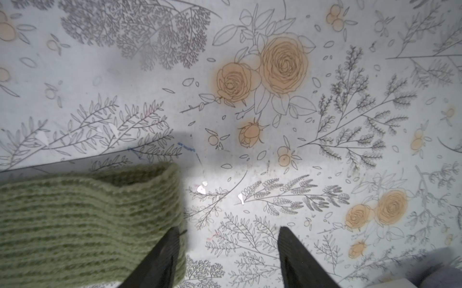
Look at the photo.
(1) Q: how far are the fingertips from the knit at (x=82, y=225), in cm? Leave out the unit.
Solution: 11.1
